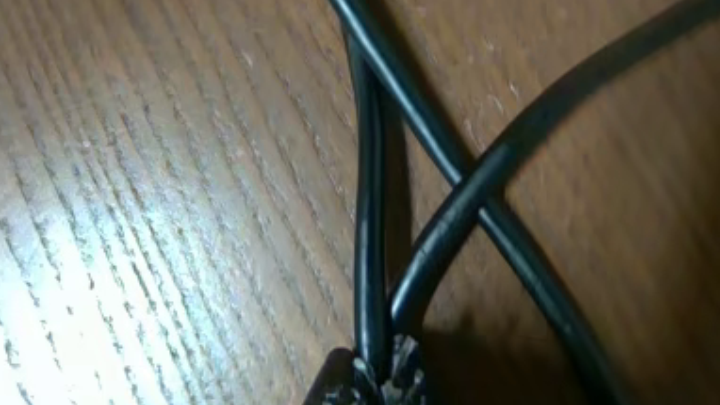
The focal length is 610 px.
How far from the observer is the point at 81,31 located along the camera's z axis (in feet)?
0.351

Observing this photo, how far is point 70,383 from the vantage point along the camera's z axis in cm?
10.4

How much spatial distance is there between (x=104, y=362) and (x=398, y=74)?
69mm

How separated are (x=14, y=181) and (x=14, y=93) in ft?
0.052

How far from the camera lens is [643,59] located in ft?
0.331

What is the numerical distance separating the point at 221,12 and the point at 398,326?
0.202ft

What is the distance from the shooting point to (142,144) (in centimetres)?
10.5

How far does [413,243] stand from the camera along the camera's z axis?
101 mm

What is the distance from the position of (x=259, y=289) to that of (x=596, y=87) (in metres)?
0.065

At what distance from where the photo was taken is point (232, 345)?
102 millimetres

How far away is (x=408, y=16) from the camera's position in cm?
10.4

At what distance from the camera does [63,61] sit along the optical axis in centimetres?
10.7

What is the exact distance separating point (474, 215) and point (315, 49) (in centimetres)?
3.9

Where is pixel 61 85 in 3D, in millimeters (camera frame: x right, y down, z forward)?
(-53, -21, 107)

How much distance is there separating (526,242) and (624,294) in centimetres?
1.8

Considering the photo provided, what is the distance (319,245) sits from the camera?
10.3 cm

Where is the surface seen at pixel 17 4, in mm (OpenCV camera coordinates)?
(-61, -35, 108)

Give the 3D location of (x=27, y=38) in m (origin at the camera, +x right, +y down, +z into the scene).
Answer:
(-0.059, -0.029, 0.108)
